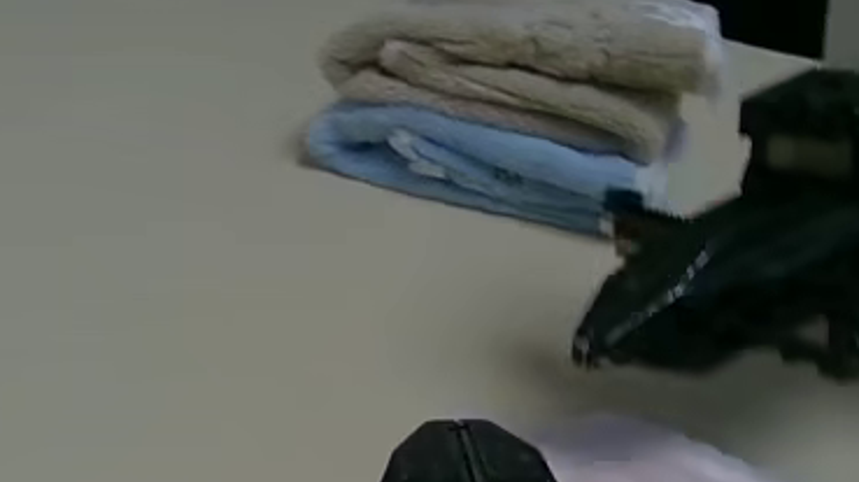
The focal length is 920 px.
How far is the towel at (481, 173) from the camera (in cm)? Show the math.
Physical span ≈ 3.9 cm
Opposite edges: (473, 209), (492, 129)
Apparent span = √((492 - 473)² + (209 - 129)²) = 82 px
Depth = focal length · physical span / apparent span = 920 · 3.9 / 82 = 43.8 cm
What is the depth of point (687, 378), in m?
0.340
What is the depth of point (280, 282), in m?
0.370
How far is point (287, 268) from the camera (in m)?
0.379
